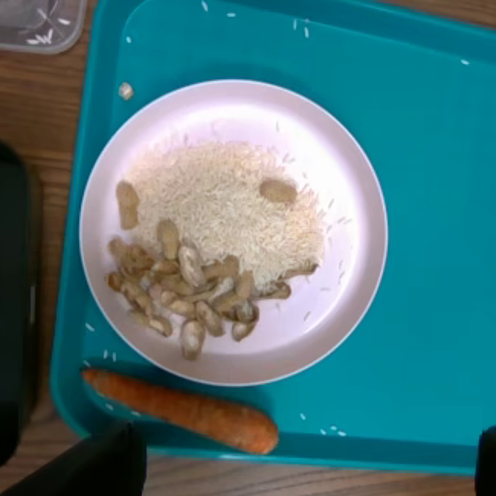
To line up with the round plate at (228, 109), the gripper must shift left.
Laterally, the teal tray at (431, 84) lies away from the gripper tips by 8.0 centimeters to the right.
The side-to-side move that centers the gripper on the orange carrot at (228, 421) is 5.1 centimeters to the left.
Moving straight along its axis, the tool tip reaches the level of the round plate after 24.6 centimeters.
Per the wrist feed, pointing the jaws at the round plate needs a move up.
For the fingertips to be even with the orange carrot, the arm must advance 16.1 centimeters.
